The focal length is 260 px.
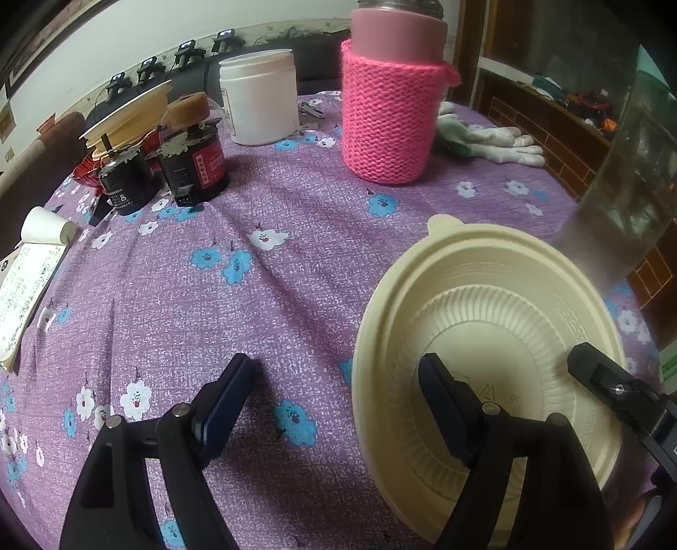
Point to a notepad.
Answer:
[25, 283]

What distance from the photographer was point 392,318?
0.090 metres

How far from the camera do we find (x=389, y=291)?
0.302 ft

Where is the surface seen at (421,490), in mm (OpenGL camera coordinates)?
(28, -67, -62)

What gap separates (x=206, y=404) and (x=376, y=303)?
69 millimetres

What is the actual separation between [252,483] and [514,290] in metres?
0.163

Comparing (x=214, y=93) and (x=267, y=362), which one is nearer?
(x=267, y=362)

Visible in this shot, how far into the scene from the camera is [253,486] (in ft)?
0.277

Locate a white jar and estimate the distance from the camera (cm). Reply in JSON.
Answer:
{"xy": [260, 101], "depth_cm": 20.6}

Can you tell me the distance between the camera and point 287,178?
0.672ft

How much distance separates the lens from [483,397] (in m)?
0.108

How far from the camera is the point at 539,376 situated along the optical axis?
0.109 metres

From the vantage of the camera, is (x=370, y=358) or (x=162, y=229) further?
(x=162, y=229)

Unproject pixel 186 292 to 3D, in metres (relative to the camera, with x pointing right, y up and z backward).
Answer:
(-0.089, -0.004, -0.138)

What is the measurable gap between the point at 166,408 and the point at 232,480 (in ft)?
0.162

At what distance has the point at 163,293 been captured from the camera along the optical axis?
137mm

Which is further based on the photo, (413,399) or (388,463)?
(413,399)

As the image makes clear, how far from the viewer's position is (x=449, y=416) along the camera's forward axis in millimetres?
76

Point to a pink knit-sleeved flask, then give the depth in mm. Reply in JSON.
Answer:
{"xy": [391, 97], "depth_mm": 135}

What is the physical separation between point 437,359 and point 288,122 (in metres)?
0.272
